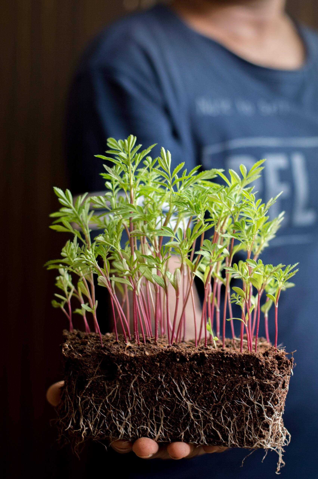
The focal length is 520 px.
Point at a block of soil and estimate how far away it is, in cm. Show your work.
Position in the image: (174, 392)
Edge pixels: (65, 386), (285, 398)
Size in the image = sqrt((285 - 65)^2 + (398 - 386)^2) = 220 px
Actual size ≈ 15.0 cm
Depth = focal length * actual size / size in the image = 520 * 15.0 / 220 = 35.5 cm
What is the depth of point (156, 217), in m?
0.349
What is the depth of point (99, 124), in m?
0.529
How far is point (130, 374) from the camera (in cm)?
35.2
